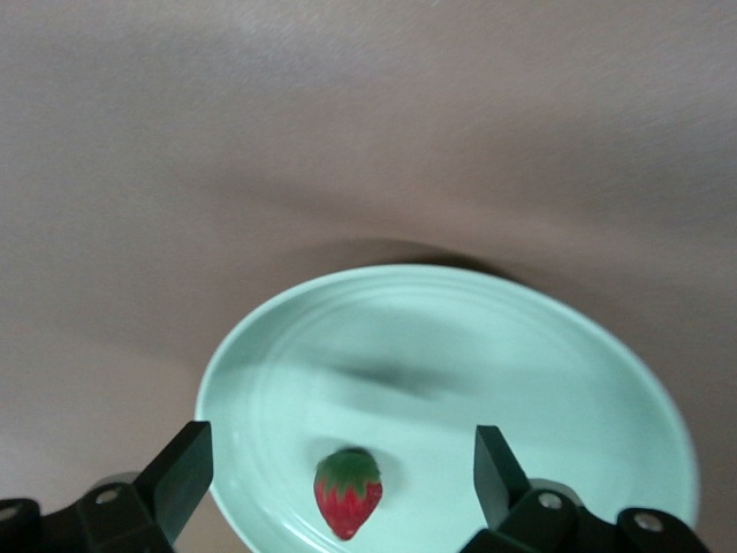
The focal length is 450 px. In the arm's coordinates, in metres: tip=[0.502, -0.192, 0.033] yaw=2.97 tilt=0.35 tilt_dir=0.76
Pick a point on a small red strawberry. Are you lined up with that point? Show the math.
Small red strawberry: pixel (349, 489)
Spot straight below the gripper: (365, 393)
Error right in the image ~ -0.006 m
Error up in the image ~ -0.042 m
Image right, in the arm's axes = (cos(yaw), sin(yaw)) = (cos(2.97), sin(2.97)) = (-0.985, 0.171)
Image up, in the arm's axes = (-sin(yaw), cos(yaw)) = (-0.171, -0.985)
Move = error right * image right + error up * image up = -0.006 * (-0.985, 0.171) + (-0.042) * (-0.171, -0.985) = (0.013, 0.040) m
Goal = tip + move = (0.502, -0.192) + (0.013, 0.040) = (0.515, -0.152) m
Length of the move = sqrt(0.013**2 + 0.040**2) = 0.042 m
Lined up (within 0.02 m)? 0.042 >= 0.02, so no
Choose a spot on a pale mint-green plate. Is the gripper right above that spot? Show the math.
Pale mint-green plate: pixel (387, 360)
Spot straight below the gripper: (365, 393)
Error right in the image ~ 0.010 m
Error up in the image ~ 0.019 m
Image right, in the arm's axes = (cos(yaw), sin(yaw)) = (cos(2.97), sin(2.97)) = (-0.985, 0.171)
Image up, in the arm's axes = (-sin(yaw), cos(yaw)) = (-0.171, -0.985)
Move = error right * image right + error up * image up = 0.010 * (-0.985, 0.171) + 0.019 * (-0.171, -0.985) = (-0.013, -0.017) m
Goal = tip + move = (0.502, -0.192) + (-0.013, -0.017) = (0.489, -0.209) m
Length of the move = sqrt((-0.013)**2 + (-0.017)**2) = 0.021 m
Lined up (within 0.02 m)? 0.021 >= 0.02, so no
